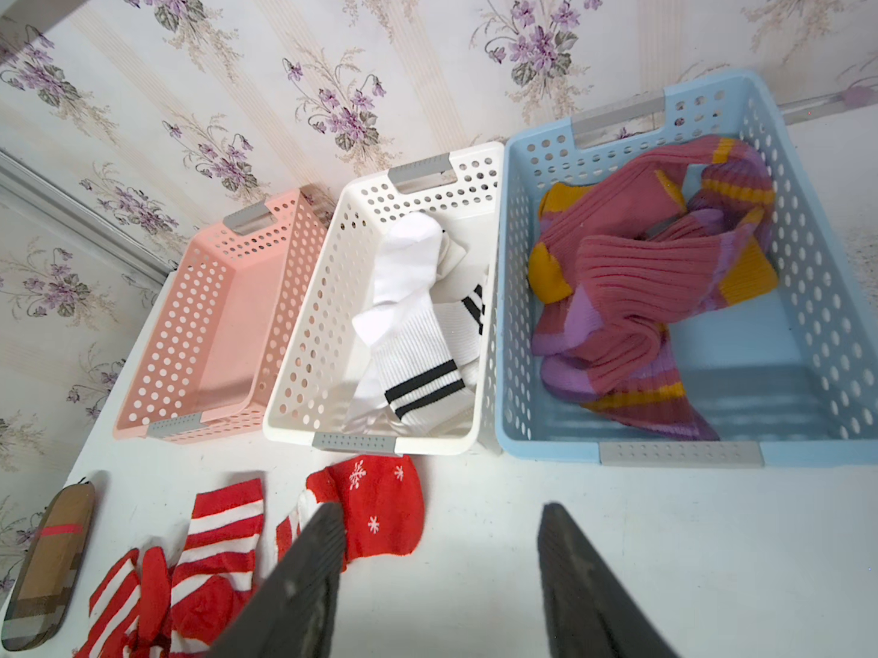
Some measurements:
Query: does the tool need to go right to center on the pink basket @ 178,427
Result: No.
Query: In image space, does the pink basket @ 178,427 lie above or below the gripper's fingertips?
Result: Above.
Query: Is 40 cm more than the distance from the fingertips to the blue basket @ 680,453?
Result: Yes.
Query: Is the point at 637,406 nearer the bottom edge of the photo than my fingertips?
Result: No.
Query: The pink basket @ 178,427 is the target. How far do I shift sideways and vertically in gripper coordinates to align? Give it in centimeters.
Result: 26.8 cm left, 21.4 cm down.
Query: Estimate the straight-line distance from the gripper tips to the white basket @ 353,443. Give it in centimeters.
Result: 23.7 cm.
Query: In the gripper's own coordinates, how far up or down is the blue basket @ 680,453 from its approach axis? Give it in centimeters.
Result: 8.6 cm down.
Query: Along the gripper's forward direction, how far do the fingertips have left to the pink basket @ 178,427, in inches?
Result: 10.0 in.
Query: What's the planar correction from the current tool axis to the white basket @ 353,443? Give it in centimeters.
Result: 6.4 cm left, 15.0 cm down.
